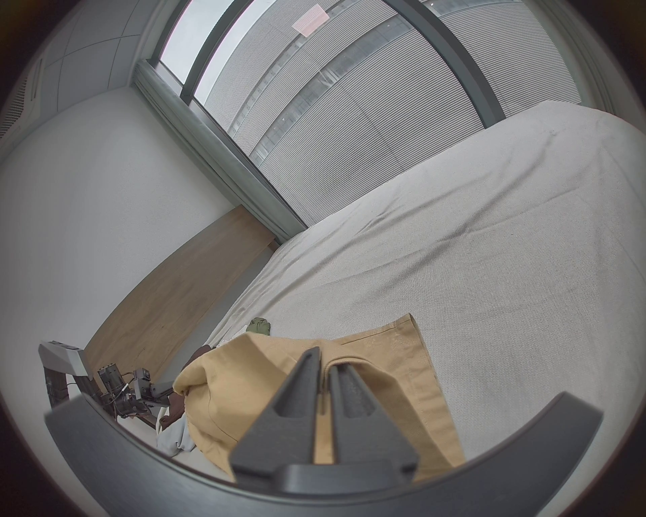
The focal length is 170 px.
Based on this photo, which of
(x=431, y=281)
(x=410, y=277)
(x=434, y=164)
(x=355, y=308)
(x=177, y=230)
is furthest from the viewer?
(x=177, y=230)

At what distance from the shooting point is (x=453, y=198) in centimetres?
31.9

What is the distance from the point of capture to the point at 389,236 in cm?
39.3

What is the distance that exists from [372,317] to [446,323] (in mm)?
109

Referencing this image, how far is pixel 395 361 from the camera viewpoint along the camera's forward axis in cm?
17.1

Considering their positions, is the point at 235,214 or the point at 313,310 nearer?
the point at 313,310

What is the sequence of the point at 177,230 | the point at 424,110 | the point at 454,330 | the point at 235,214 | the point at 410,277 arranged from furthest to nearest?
the point at 235,214, the point at 177,230, the point at 424,110, the point at 410,277, the point at 454,330

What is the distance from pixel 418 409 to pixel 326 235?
2.302 feet

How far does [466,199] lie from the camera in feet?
0.92

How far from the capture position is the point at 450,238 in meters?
0.25

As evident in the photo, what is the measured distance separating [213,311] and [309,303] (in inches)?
31.42

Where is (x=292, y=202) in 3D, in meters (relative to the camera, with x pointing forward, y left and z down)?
(1.247, 0.216, -0.421)

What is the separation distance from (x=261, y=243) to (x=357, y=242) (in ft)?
3.18

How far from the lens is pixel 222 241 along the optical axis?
42.13 inches

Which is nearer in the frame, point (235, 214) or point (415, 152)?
point (415, 152)

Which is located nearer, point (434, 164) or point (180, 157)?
point (434, 164)

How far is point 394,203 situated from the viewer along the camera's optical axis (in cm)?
52.3

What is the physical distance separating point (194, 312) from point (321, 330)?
875 mm

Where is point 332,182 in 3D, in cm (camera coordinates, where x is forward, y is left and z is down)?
(105.3, -6.6, -48.4)

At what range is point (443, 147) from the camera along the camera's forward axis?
0.69 metres

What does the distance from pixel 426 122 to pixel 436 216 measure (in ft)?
2.49

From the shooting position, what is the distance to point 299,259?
746 millimetres

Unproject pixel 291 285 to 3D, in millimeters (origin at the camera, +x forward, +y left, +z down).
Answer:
(554, 98, 86)
